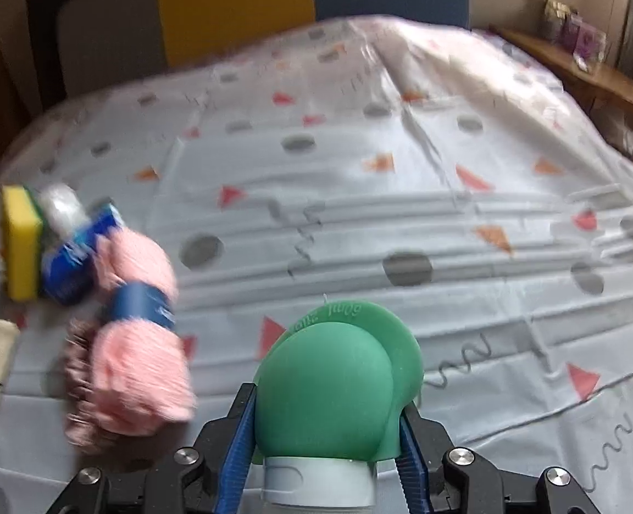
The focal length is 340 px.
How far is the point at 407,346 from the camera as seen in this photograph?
0.100m

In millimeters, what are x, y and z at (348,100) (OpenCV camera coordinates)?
(36, -181, 358)

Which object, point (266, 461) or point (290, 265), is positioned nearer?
point (266, 461)

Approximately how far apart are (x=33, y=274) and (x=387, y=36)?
51.3 cm

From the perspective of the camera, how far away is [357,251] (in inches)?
8.44

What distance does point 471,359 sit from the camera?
162mm

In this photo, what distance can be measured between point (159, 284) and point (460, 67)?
0.400 meters

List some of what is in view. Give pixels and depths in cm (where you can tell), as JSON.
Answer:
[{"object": "blue tissue pack", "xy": [77, 255], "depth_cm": 20.0}, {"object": "yellow sponge", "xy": [20, 244]}, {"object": "pink towel roll", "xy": [140, 337], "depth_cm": 14.1}, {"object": "patterned tablecloth", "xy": [434, 227], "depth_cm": 22.5}, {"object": "clear plastic wad", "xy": [61, 205]}, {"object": "pink scrunchie", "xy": [77, 386], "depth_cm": 14.7}]

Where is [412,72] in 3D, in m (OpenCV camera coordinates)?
(0.115, -0.232, 0.362)

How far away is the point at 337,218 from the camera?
23.5cm

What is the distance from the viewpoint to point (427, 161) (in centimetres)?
27.4

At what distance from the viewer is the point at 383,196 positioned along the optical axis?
24.8 cm

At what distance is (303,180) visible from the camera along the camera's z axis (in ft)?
0.878

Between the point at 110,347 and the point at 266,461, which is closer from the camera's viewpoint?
the point at 266,461

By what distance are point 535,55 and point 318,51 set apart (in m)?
0.590

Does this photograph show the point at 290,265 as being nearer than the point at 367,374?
No

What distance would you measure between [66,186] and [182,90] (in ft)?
1.057

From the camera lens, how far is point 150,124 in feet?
1.328
